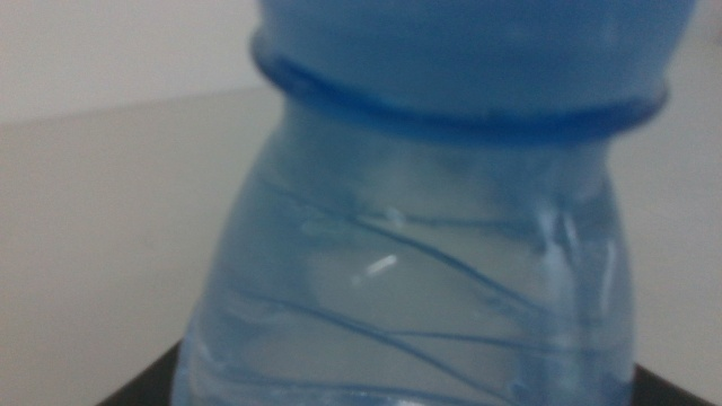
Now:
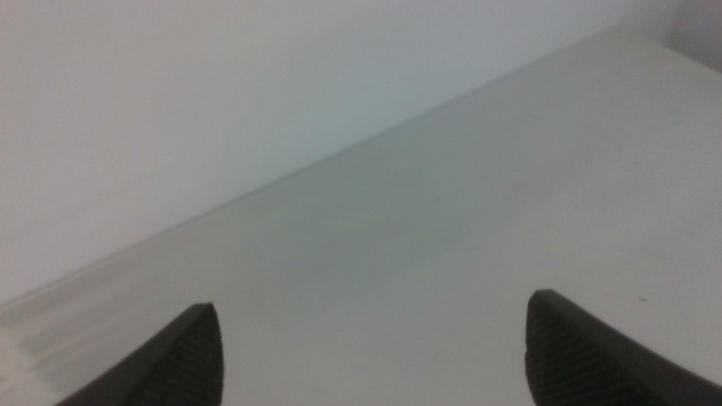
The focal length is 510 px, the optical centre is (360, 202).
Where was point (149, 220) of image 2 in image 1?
out of view
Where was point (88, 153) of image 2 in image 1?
out of view
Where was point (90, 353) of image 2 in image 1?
out of view
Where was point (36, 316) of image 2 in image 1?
out of view
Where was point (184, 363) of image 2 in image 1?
on the gripper
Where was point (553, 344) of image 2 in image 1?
on the gripper
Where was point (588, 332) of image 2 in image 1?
on the gripper
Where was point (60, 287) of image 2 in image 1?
out of view
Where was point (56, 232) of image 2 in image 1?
out of view
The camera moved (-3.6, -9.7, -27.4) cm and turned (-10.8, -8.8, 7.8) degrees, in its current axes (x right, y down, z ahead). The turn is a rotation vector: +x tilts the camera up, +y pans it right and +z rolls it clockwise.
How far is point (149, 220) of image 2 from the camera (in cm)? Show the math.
Same point in image 1: out of view, so can't triangulate
Depth by eye ≈ 55.5 cm
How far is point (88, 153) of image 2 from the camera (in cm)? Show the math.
Same point in image 1: out of view, so can't triangulate
Depth by eye ≈ 47.5 cm
